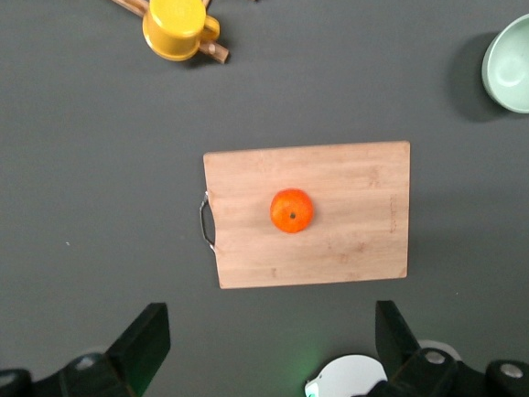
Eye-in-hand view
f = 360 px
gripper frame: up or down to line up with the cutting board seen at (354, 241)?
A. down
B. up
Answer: A.
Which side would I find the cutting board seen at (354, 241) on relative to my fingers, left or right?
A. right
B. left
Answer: A.
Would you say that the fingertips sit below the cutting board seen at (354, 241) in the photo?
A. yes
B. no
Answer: A.
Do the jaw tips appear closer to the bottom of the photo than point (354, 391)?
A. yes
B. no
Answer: B.
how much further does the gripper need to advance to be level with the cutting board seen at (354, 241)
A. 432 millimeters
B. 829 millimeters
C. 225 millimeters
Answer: A.
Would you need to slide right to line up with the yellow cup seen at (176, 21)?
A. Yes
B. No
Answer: B.
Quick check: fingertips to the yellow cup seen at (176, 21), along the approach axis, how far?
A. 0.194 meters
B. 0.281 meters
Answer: B.
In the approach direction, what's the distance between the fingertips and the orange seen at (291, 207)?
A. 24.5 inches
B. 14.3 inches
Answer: B.
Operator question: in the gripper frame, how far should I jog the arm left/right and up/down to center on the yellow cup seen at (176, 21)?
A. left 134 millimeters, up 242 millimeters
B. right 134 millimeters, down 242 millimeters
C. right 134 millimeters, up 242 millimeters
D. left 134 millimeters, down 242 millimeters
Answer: A.
